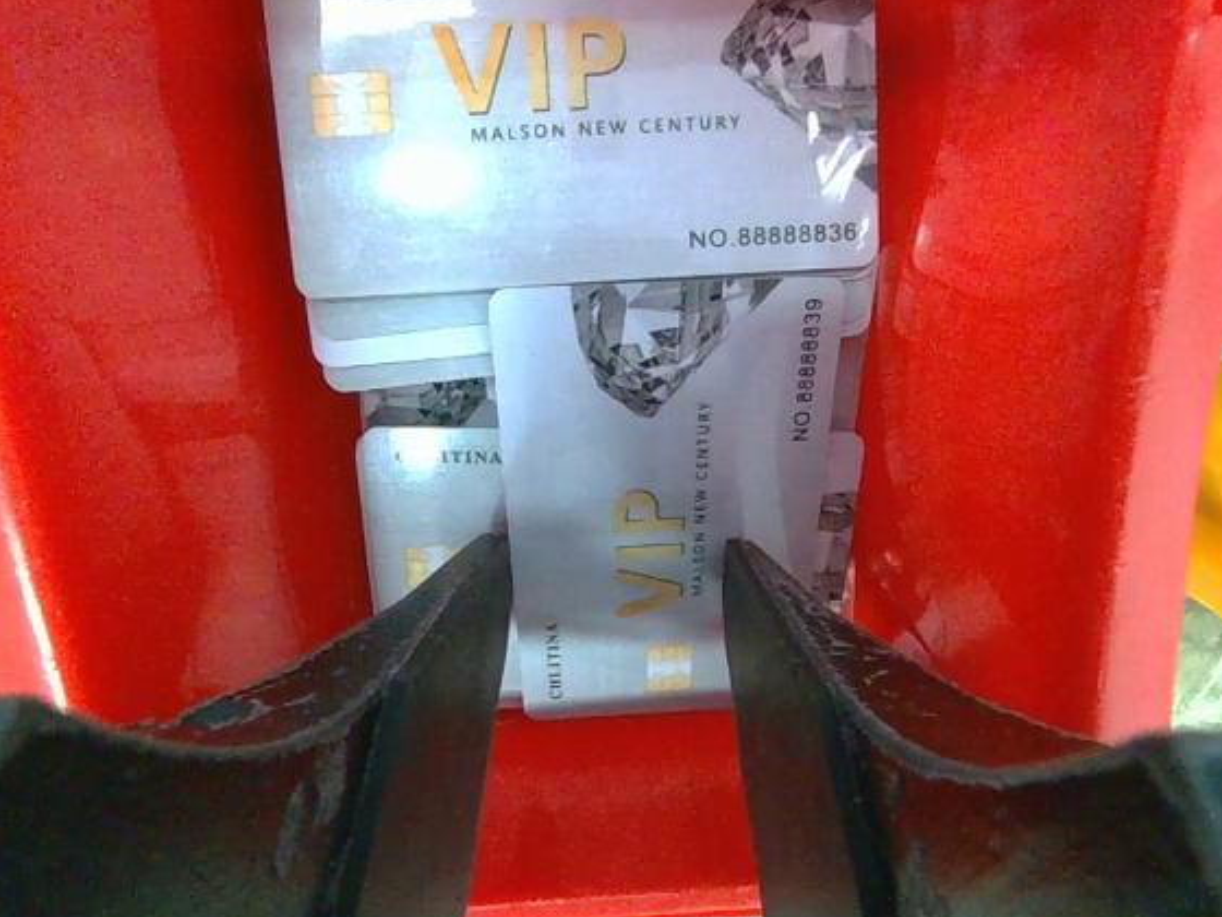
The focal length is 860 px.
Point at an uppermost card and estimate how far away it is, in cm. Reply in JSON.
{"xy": [526, 103], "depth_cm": 12.0}
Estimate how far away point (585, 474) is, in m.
0.142
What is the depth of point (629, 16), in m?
0.117
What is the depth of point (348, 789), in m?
0.065
